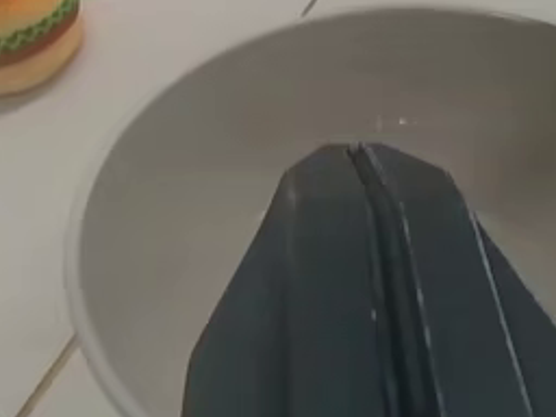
- The point at (289, 1) and the point at (450, 244): which one is nearer to the camera? Return JSON.
- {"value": "point at (450, 244)"}
- How far does the camera sit from the point at (53, 29) in metres? Return JSON.
- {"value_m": 0.434}
- Where along the depth axis is the point at (300, 183), counting from the camera in metres? Return JSON.
- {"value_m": 0.080}
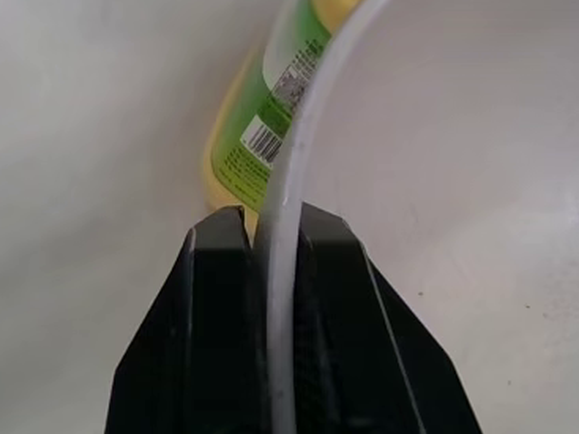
- The point at (324, 302) and the point at (502, 313): which one is nearer to the camera? Return JSON.
- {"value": "point at (324, 302)"}
- How far does the camera sit from the point at (152, 32) in metres? Return JSON.
- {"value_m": 0.284}
- Where along the depth axis is the point at (505, 431), counting from the camera in metres? Return JSON.
- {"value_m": 0.141}
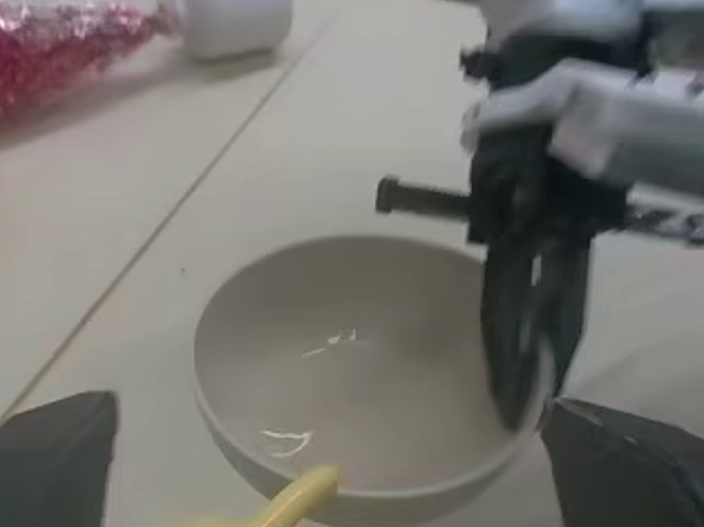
- The point at (61, 255) and the point at (39, 83): which one is nearer to the camera? Return JSON.
- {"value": "point at (61, 255)"}
- How far does the camera sit from the point at (280, 92) in metres? Return JSON.
- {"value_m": 0.649}
- Where along the depth axis is the point at (564, 59), counting from the camera in metres? Return JSON.
- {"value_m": 0.308}
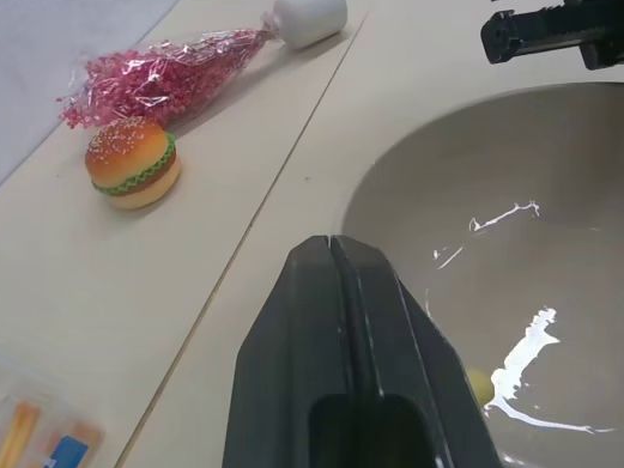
- The point at (122, 85) and the point at (291, 226): which one is nearer to the camera? Return JSON.
- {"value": "point at (291, 226)"}
- How far does the camera sit from the point at (323, 273) in metres? Return JSON.
- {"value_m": 0.074}
- Where along the depth axis is the point at (331, 296), counting from the camera in metres? Return JSON.
- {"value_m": 0.070}
